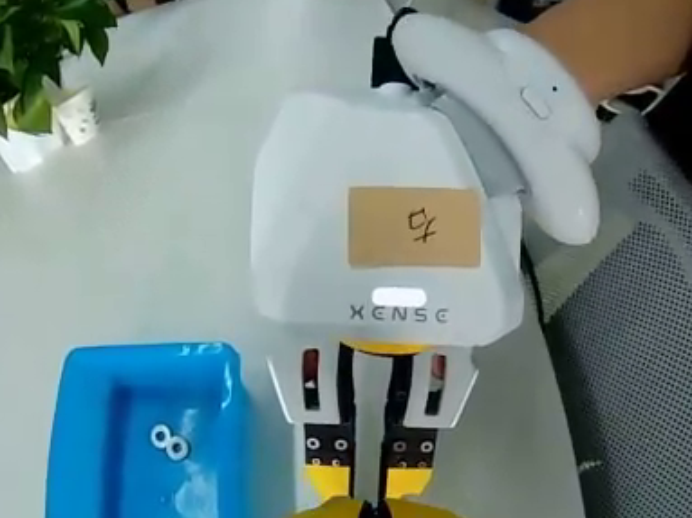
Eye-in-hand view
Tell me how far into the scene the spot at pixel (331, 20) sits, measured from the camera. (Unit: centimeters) 75.6 cm.
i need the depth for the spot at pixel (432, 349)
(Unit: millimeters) 144 mm.
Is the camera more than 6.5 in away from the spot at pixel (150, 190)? Yes.
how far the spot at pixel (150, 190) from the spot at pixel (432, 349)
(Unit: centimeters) 34.4 cm.
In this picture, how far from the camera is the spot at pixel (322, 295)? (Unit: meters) 0.073 m.
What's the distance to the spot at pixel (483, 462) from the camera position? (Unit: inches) 7.9 in.
